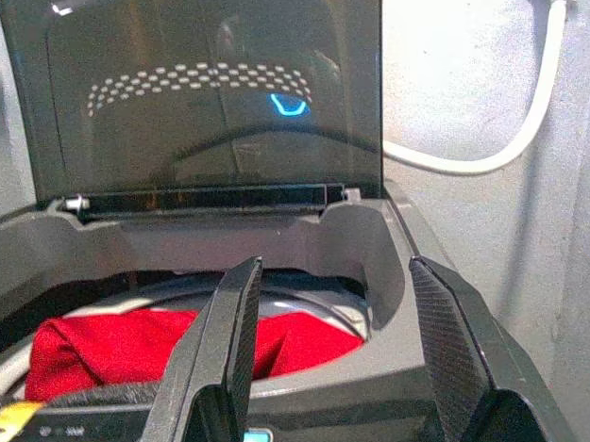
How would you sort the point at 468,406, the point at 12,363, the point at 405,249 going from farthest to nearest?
the point at 12,363
the point at 405,249
the point at 468,406

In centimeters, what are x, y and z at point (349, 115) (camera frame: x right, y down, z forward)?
(6.0, -11.6, 41.7)

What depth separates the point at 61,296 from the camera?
1.506 feet

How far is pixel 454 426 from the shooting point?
0.08 m

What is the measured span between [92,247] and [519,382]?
0.48 metres

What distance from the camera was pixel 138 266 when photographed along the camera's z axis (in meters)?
0.48

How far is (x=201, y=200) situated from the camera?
44.8cm

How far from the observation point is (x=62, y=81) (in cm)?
43.9

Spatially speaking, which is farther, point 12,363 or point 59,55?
point 59,55

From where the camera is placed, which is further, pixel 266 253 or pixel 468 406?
pixel 266 253

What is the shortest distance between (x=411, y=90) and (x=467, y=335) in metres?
0.56

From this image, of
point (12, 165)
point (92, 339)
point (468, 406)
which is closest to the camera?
point (468, 406)

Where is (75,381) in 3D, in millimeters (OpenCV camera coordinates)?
(-186, 136, 326)

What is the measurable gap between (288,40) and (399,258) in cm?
26.7

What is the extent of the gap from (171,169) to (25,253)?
18.2cm

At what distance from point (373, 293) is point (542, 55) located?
0.45 meters

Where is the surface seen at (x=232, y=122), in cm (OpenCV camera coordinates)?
(-7.2, -11.5, 44.2)

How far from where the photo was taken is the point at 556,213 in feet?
1.95

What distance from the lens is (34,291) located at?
0.43m

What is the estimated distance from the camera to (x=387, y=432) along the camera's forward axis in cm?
15.5

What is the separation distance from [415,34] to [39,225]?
55.2 centimetres

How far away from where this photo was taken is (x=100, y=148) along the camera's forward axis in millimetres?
463

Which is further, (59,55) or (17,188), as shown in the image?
(17,188)
